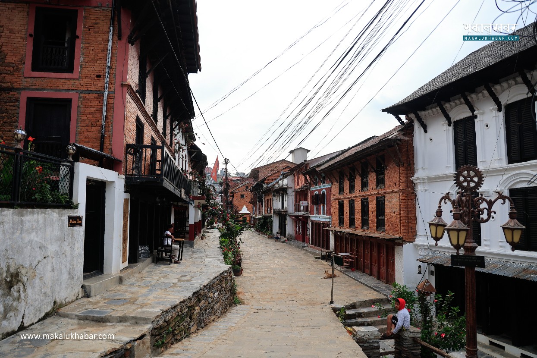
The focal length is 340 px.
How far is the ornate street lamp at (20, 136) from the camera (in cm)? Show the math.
Endpoints: (19, 126), (21, 148)
Actual span ≈ 39.0 cm
Span in pixels = √((21 - 19)² + (148 - 126)²) = 22 px
Depth = focal length · actual span / span in pixels = 340 · 39.0 / 22 = 602.7 cm
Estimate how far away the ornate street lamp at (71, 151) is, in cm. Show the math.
Endpoints: (70, 143), (72, 160)
Actual span ≈ 37.9 cm
Span in pixels = √((72 - 70)² + (160 - 143)²) = 17 px
Depth = focal length · actual span / span in pixels = 340 · 37.9 / 17 = 758.0 cm
